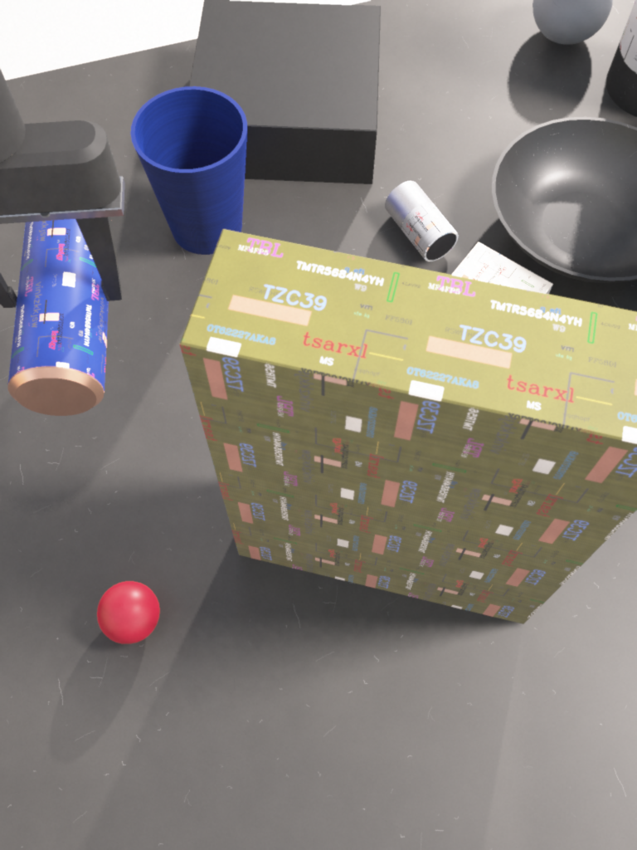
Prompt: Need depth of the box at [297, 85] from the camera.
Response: Looks like 0.693 m.

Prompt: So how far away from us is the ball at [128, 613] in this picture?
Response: Approximately 0.522 m.

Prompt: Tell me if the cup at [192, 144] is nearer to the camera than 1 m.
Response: Yes.

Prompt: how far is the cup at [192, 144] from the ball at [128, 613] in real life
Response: approx 0.372 m

